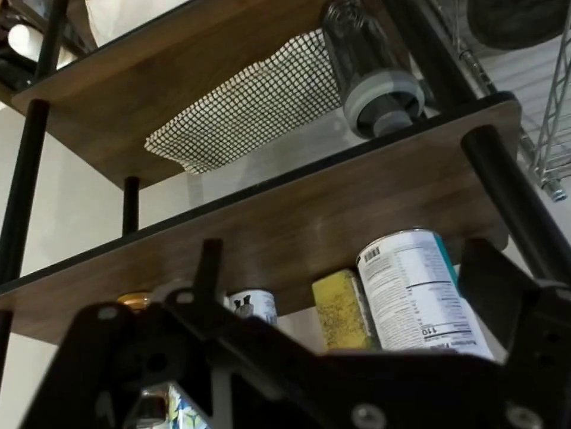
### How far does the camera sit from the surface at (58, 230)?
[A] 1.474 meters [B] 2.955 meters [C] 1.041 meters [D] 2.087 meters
[C] 1.041 meters

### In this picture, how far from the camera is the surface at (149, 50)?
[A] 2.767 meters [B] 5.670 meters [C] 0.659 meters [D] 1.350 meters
[C] 0.659 meters

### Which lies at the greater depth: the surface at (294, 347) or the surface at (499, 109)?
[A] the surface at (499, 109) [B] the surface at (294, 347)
[A] the surface at (499, 109)

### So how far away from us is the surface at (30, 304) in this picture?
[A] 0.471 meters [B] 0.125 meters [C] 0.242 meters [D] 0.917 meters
[A] 0.471 meters

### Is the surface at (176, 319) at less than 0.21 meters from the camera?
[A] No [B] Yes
[B] Yes

